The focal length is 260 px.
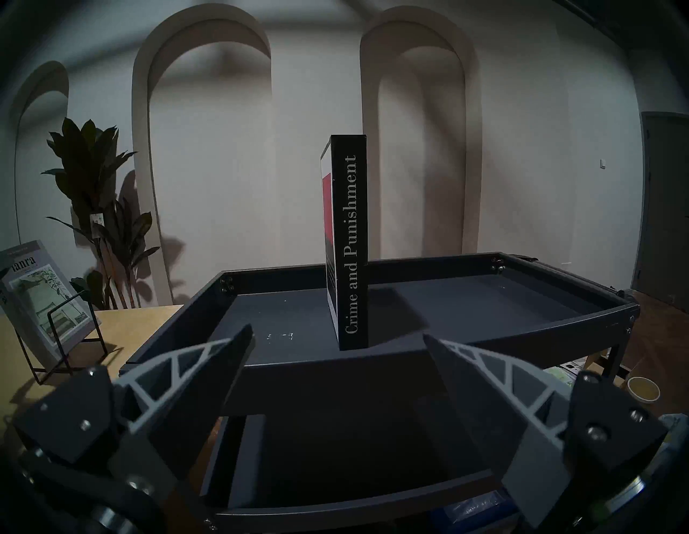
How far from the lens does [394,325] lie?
1.374 feet

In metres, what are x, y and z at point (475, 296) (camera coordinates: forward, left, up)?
(0.507, -0.269, -0.059)

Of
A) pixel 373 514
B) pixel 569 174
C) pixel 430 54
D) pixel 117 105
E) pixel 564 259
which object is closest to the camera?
pixel 373 514

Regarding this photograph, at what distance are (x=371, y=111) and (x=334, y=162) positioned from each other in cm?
159.2

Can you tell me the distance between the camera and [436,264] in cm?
60.0

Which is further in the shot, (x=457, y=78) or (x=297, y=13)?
(x=457, y=78)

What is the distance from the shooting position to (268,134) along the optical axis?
5.021 ft

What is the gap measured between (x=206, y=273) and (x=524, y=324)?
1.760 meters

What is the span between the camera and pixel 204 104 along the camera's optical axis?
4.686ft

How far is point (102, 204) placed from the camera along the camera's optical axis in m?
1.262

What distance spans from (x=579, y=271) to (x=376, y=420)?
247.6cm

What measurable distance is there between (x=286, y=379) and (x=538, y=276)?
0.540m

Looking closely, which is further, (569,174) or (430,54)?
(569,174)

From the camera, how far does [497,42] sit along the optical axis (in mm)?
1410

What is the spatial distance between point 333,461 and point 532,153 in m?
2.137

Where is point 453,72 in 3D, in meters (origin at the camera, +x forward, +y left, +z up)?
(1.604, -0.771, 1.343)

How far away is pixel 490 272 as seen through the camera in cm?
62.4

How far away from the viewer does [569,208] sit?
1.801 meters

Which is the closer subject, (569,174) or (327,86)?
(327,86)

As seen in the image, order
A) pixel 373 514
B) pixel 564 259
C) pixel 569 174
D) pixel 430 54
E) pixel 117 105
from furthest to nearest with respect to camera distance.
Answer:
pixel 564 259 > pixel 569 174 > pixel 430 54 > pixel 117 105 > pixel 373 514

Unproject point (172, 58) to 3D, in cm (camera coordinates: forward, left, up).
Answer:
(131.4, 103.5, 128.5)

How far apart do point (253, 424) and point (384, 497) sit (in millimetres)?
324

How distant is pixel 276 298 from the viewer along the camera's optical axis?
539mm
